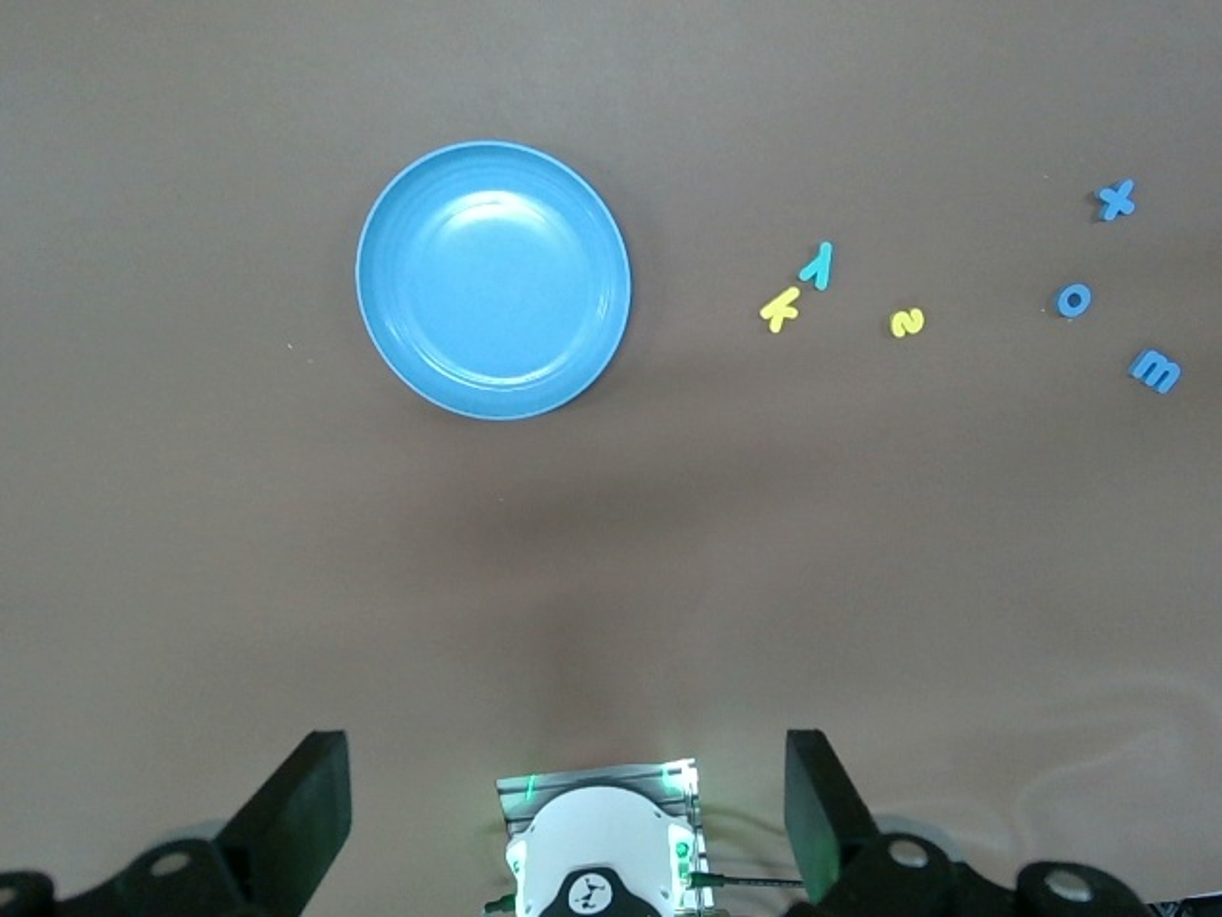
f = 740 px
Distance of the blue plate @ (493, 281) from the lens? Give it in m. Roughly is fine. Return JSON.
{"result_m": 0.55}
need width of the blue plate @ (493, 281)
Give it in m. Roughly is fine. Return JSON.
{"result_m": 0.20}
